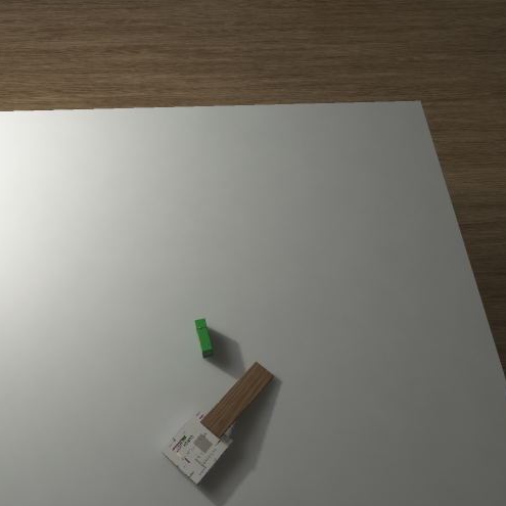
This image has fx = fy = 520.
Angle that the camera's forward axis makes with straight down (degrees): 32
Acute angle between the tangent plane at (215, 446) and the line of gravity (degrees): 90
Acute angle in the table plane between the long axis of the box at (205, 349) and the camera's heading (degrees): 19
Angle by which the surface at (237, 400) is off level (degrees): 9
